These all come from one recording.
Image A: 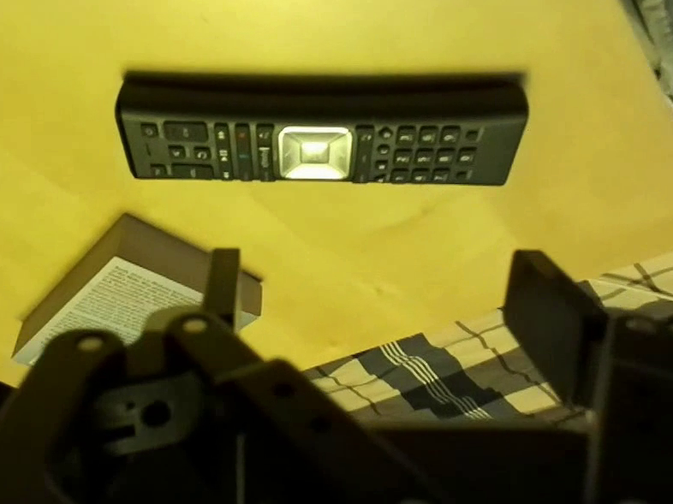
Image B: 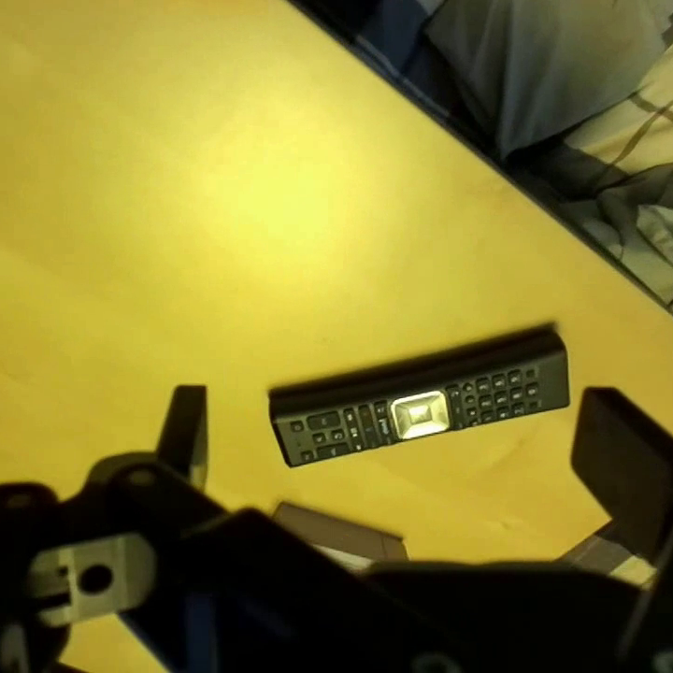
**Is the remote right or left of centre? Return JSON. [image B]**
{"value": "right"}

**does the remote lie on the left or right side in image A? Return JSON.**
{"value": "left"}

